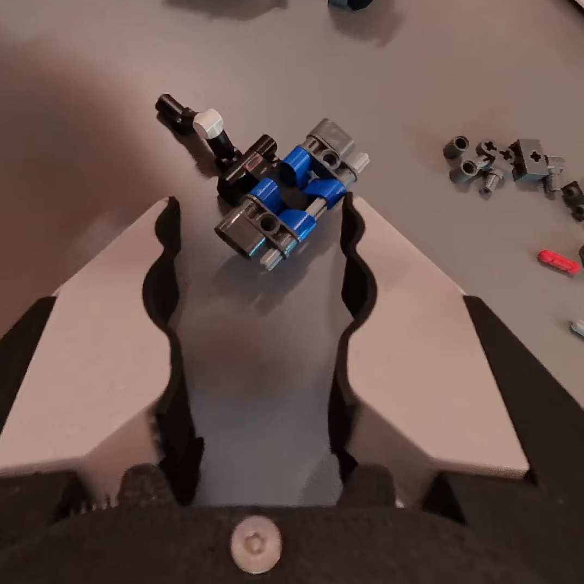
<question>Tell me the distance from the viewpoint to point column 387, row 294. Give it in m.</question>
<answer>The depth is 0.094m.</answer>
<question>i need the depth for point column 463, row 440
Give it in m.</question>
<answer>Around 0.070m.</answer>
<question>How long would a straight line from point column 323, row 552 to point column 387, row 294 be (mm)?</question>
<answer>I'd say 53mm.</answer>
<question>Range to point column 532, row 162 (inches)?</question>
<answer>7.1in or so.</answer>
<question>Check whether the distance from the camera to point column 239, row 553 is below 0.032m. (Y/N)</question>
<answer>N</answer>
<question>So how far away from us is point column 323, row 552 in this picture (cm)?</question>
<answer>5.3cm.</answer>
